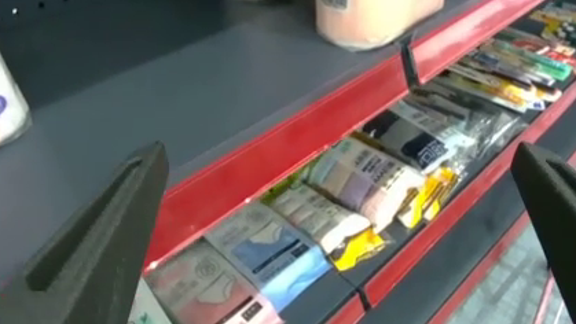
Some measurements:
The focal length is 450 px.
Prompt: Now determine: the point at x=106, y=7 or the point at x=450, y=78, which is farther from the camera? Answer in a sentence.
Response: Looking at the point at x=106, y=7 and the point at x=450, y=78, the one further back is the point at x=450, y=78.

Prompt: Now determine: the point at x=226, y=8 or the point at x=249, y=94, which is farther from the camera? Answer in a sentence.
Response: Looking at the point at x=226, y=8 and the point at x=249, y=94, the one further back is the point at x=226, y=8.

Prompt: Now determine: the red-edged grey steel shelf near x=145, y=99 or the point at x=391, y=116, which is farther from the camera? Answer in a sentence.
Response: Looking at the red-edged grey steel shelf near x=145, y=99 and the point at x=391, y=116, the one further back is the point at x=391, y=116.

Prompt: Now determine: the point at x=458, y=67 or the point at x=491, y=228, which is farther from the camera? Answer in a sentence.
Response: Looking at the point at x=458, y=67 and the point at x=491, y=228, the one further back is the point at x=491, y=228.

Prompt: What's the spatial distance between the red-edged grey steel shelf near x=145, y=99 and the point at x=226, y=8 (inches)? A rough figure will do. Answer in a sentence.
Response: distance from the red-edged grey steel shelf near x=145, y=99 to the point at x=226, y=8 is roughly 7 in

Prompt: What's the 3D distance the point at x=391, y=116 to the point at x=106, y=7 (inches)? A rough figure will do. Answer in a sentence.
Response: The real-world distance between the point at x=391, y=116 and the point at x=106, y=7 is approximately 21 in.

